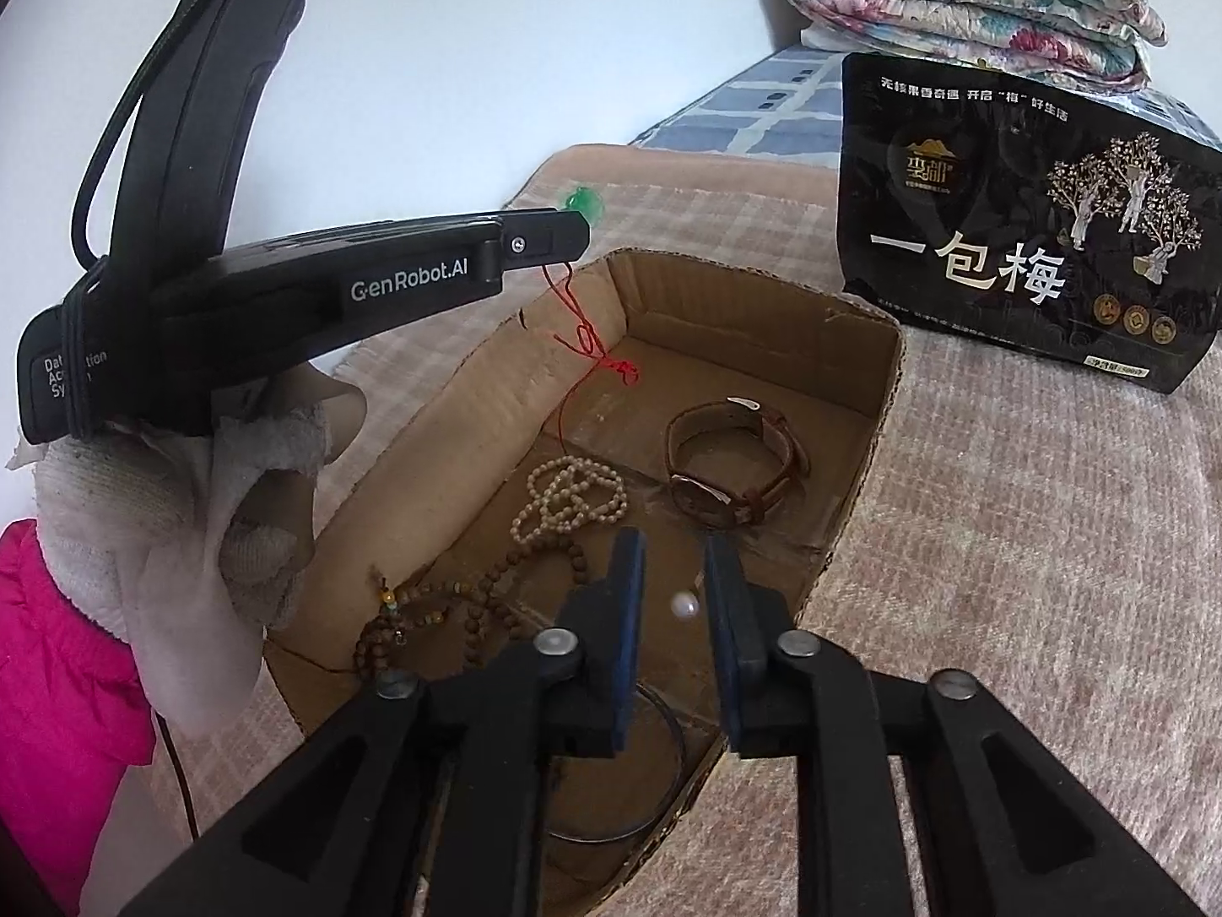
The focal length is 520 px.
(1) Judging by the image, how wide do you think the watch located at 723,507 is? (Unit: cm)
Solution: 5.6 cm
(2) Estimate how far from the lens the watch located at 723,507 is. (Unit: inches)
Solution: 7.8 in
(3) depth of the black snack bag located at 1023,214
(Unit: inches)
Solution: 7.9 in
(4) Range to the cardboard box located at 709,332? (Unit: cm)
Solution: 26.8 cm
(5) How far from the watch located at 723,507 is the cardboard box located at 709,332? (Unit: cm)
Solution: 10.4 cm
